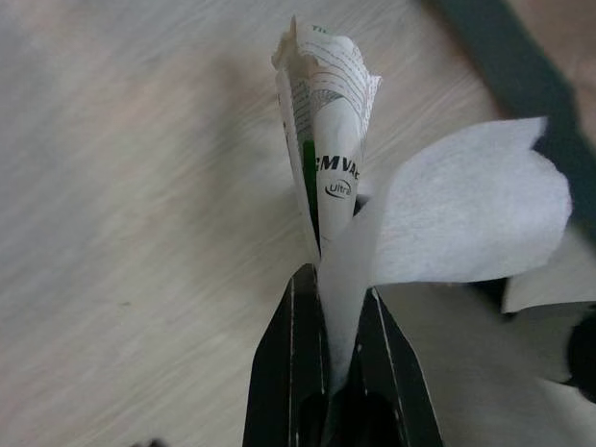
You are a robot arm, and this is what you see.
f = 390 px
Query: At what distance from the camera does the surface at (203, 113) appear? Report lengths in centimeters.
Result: 56.8 cm
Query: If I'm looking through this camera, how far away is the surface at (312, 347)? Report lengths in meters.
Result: 0.071 m
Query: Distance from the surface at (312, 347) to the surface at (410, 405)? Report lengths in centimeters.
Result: 1.9 cm
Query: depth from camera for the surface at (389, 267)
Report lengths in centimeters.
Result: 8.0 cm
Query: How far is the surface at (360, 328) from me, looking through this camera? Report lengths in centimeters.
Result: 7.5 cm
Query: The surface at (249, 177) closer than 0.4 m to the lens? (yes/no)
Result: no
